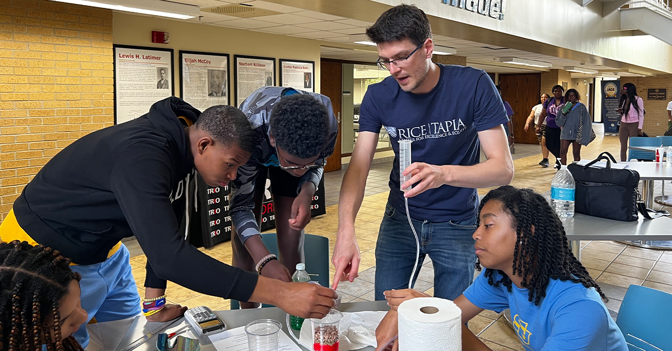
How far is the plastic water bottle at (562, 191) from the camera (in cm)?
338.9
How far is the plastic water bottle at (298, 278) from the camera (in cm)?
175.6
